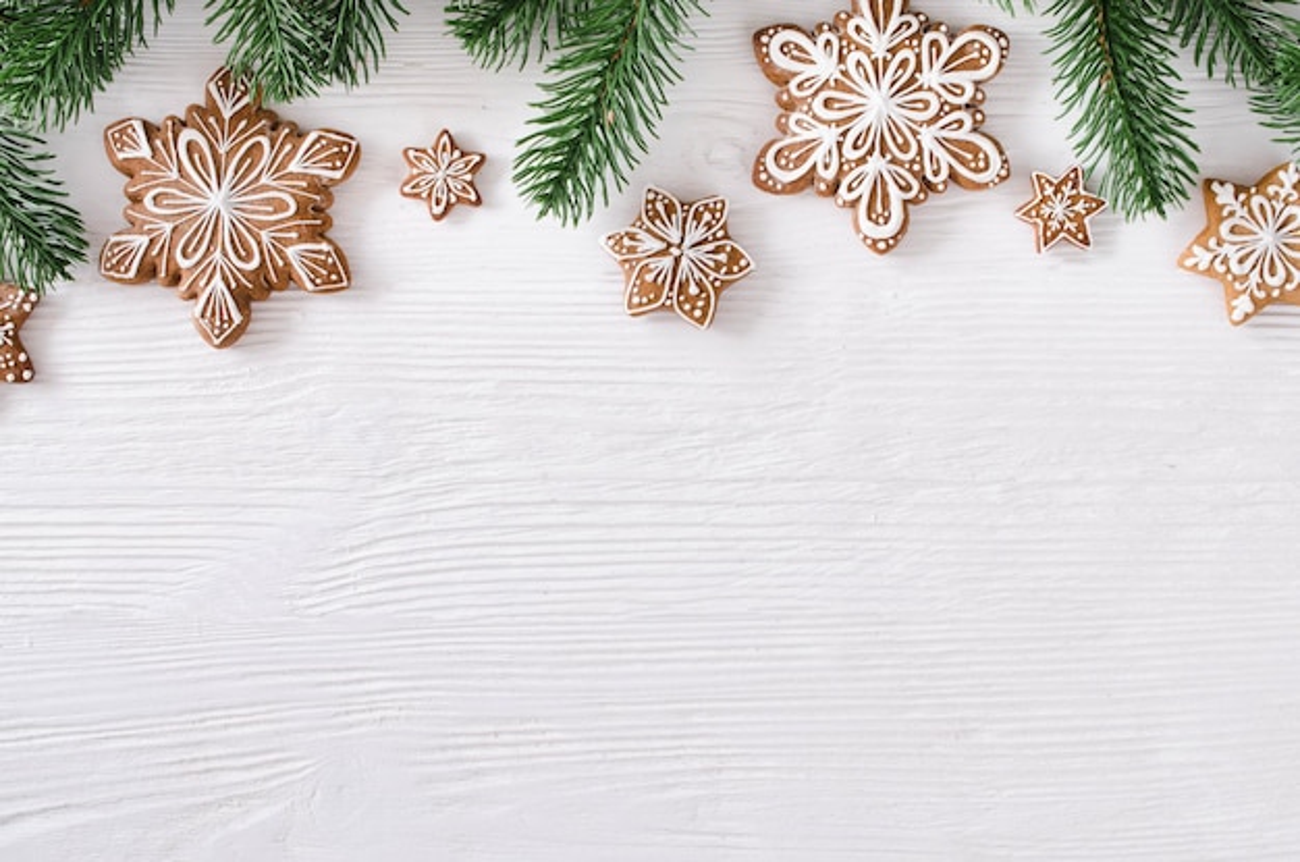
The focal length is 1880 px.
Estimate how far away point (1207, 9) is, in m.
0.746
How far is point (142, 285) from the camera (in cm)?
75.9
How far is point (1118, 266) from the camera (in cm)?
77.3
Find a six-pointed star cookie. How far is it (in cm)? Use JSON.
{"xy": [227, 206], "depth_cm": 75.1}
